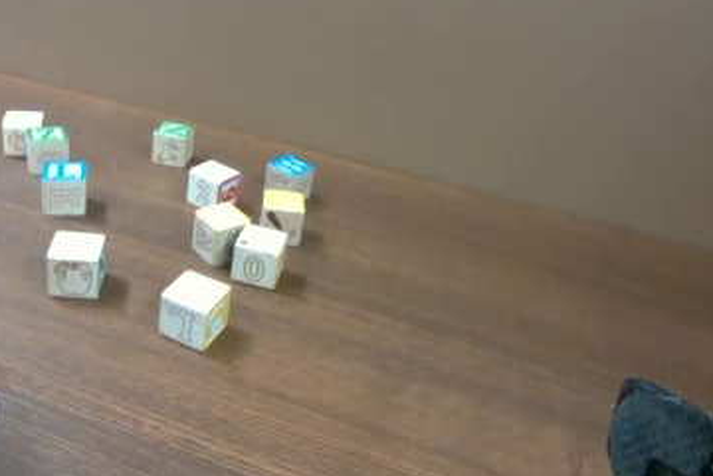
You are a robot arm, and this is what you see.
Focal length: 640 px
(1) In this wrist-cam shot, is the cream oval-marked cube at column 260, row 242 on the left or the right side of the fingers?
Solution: left
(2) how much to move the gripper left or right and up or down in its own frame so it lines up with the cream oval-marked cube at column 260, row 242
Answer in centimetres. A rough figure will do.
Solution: left 3 cm, then down 15 cm
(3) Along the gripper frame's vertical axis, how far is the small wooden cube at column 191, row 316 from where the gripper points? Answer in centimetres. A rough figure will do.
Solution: down 15 cm
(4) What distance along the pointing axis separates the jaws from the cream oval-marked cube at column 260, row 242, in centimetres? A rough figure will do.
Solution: 29 cm
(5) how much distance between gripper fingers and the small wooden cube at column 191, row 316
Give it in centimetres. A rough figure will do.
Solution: 27 cm
